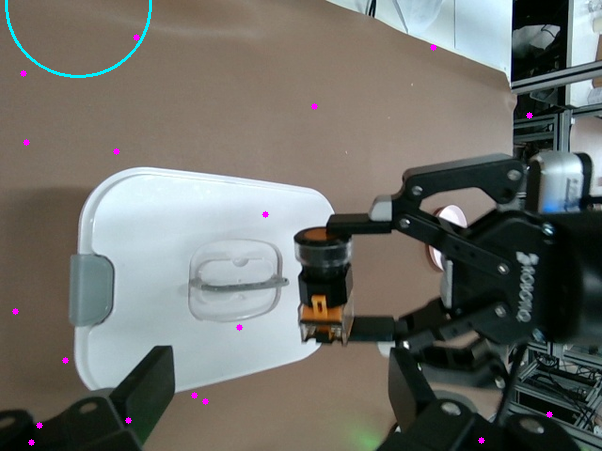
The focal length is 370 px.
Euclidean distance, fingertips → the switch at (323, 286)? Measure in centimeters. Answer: The switch at (323, 286) lies roughly 6.8 centimetres from the fingertips.
